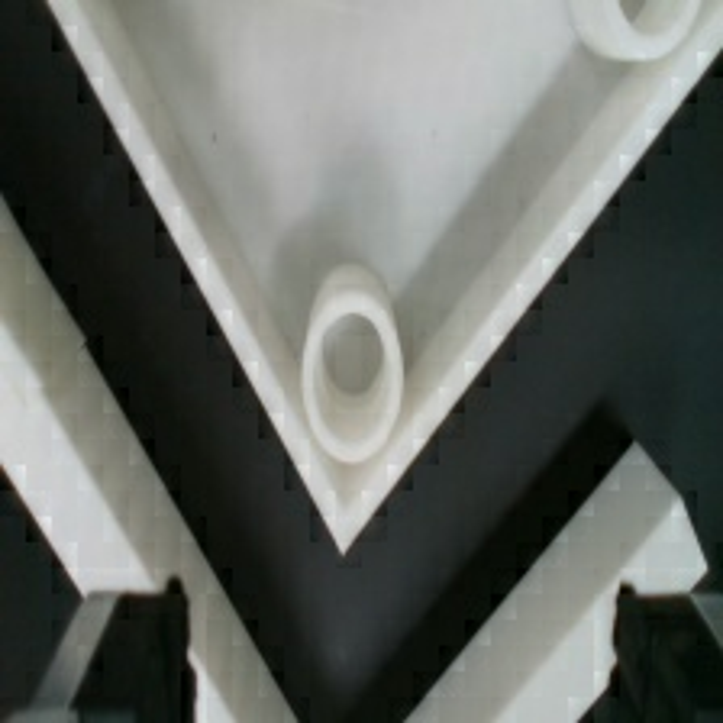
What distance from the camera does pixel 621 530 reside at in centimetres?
18.4

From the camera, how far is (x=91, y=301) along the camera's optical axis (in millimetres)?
181

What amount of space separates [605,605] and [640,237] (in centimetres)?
7.6

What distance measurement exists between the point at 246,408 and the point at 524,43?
12.2 centimetres

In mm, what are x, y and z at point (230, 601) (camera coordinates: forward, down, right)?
(199, 54, -53)

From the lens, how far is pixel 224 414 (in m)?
0.190

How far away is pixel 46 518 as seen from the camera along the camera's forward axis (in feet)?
0.547

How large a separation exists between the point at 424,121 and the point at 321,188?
3.8cm

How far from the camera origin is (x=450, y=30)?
0.172m

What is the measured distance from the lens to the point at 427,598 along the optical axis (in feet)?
0.677

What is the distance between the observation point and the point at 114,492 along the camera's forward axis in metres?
0.169

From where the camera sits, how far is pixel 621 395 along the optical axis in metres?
0.197

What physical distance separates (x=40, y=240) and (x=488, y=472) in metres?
0.169

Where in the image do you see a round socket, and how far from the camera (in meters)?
(350, 356), 0.188 meters

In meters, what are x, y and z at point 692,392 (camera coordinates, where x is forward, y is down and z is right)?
(0.199, 0.008, 0.127)

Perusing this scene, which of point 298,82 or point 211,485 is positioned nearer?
point 298,82
